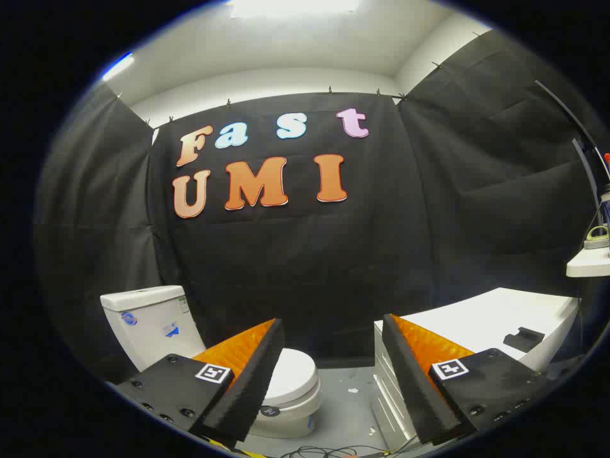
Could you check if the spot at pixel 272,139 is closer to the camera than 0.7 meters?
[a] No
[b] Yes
a

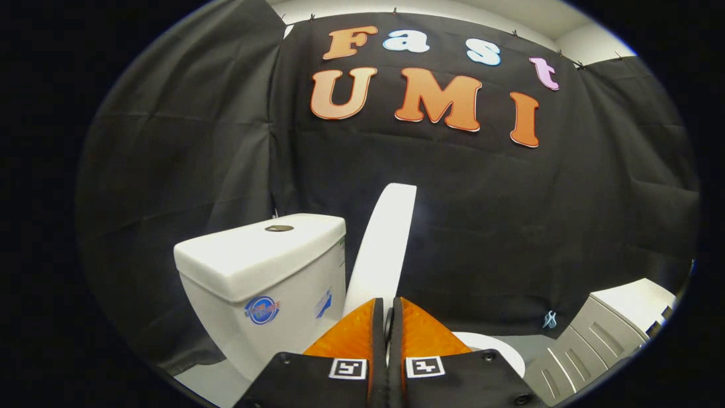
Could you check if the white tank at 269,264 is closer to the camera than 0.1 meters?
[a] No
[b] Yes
a

